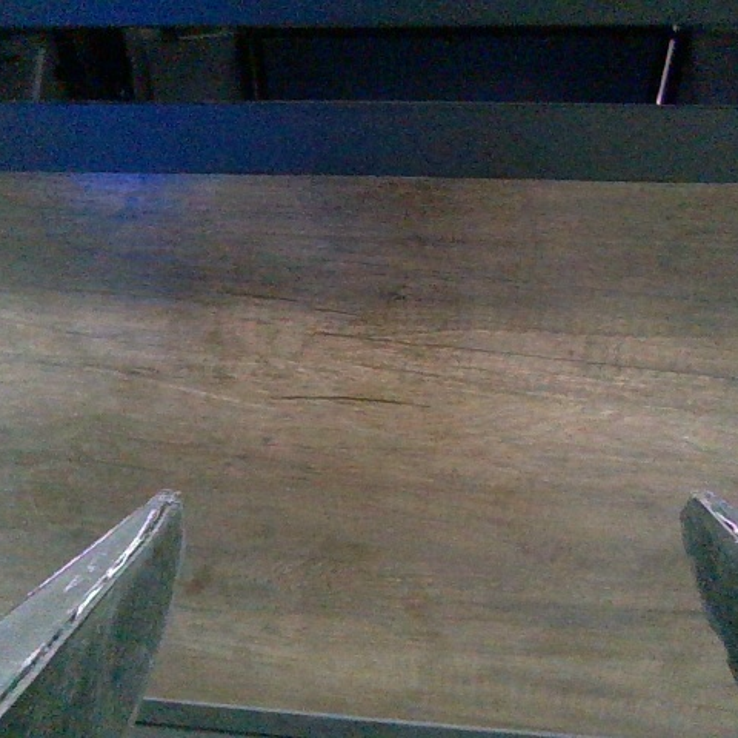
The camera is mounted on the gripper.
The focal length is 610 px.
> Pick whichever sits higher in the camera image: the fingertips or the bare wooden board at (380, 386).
the bare wooden board at (380, 386)
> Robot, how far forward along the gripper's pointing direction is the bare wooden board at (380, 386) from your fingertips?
0.207m
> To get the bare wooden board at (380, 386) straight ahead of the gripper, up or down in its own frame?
down
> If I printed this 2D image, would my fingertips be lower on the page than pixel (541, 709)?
no
